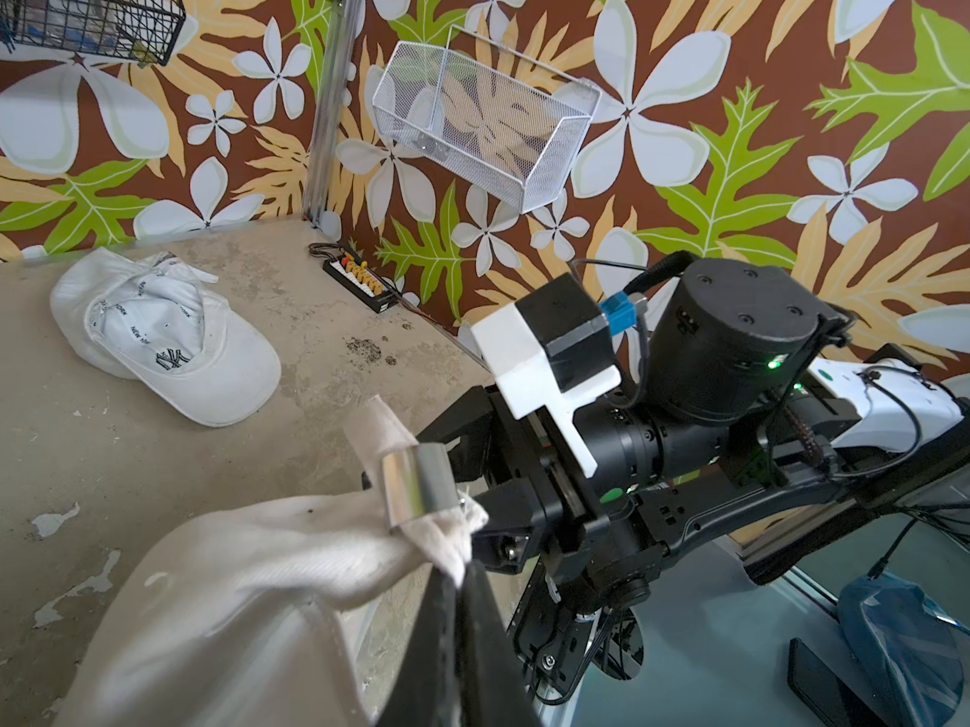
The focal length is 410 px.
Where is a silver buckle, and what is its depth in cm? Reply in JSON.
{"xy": [416, 483], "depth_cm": 9.7}
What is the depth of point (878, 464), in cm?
31.9
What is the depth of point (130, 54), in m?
0.40
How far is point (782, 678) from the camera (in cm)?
52.9
